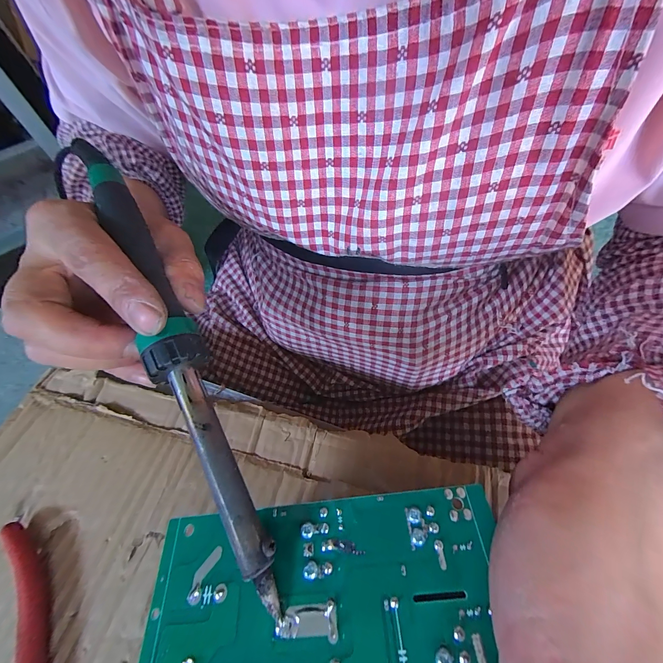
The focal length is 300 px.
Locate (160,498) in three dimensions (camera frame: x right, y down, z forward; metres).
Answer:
(-0.103, 0.100, 0.179)

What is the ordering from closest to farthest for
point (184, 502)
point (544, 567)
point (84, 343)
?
point (544, 567) < point (84, 343) < point (184, 502)

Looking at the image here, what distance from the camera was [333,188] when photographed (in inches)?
6.77

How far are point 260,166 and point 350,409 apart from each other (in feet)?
0.866

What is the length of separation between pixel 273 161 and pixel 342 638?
0.203 meters

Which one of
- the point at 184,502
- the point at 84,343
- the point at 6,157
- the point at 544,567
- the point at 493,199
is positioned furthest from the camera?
the point at 6,157

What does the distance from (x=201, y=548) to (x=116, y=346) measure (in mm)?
91

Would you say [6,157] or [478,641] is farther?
[6,157]

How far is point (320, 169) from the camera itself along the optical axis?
16.5 centimetres

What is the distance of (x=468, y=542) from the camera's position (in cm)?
10.7

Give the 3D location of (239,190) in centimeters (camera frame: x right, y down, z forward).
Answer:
(-5.4, -8.4, 17.7)

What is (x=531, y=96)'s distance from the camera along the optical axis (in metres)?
0.117

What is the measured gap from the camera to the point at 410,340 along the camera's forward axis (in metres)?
0.240

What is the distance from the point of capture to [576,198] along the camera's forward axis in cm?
13.7

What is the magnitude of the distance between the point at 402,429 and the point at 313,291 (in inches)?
6.17

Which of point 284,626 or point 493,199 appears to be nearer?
point 284,626

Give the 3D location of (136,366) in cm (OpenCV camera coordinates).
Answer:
(-9.8, 1.8, 14.9)

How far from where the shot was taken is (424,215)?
0.161 metres

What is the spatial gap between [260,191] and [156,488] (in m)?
0.188

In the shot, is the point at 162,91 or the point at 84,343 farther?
the point at 162,91

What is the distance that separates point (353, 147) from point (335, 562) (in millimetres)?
187

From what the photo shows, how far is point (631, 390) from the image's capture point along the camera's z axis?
0.111 metres

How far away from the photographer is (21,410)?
0.201 meters
